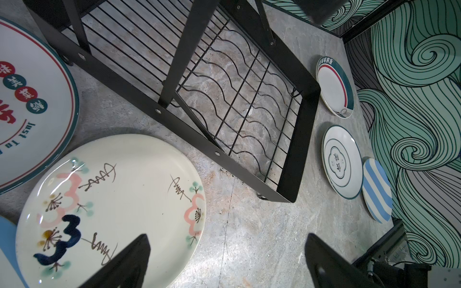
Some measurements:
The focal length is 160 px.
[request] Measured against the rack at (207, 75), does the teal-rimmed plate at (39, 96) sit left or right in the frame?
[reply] left
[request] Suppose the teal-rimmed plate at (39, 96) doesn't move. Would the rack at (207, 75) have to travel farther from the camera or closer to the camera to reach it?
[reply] closer
